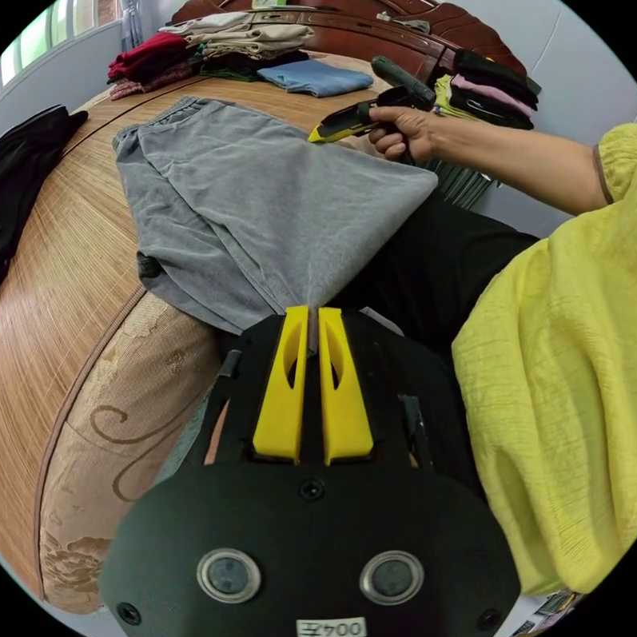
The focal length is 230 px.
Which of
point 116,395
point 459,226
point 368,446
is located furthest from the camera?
point 459,226

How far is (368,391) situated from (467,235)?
26.0 centimetres

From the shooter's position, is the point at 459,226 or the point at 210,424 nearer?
the point at 210,424

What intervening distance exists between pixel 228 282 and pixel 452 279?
0.249 metres

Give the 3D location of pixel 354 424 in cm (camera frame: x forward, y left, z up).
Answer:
(6.9, -1.2, -3.4)

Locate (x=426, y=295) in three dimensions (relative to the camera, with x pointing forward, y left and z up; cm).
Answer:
(26.9, -13.7, 2.9)

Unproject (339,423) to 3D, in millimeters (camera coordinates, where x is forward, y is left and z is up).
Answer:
(69, -7, -34)

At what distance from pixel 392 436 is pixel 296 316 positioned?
7.3 cm

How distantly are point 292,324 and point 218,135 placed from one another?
1.389 ft

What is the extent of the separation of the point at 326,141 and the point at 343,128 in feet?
0.157

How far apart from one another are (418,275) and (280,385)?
0.249 meters

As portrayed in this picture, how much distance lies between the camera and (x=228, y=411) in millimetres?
69

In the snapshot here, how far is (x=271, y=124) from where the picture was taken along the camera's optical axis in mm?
316

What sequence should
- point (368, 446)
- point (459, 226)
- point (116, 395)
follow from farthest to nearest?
1. point (459, 226)
2. point (116, 395)
3. point (368, 446)

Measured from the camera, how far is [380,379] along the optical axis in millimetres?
83

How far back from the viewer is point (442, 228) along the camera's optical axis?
0.815 ft

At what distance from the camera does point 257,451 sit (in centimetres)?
6.1

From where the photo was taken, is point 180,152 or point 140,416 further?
point 180,152

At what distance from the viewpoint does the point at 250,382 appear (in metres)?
0.080

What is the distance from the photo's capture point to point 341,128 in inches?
9.28

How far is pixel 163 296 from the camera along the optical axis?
0.208 meters

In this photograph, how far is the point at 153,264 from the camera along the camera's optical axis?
20.5 cm

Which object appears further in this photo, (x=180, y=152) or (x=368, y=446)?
(x=180, y=152)
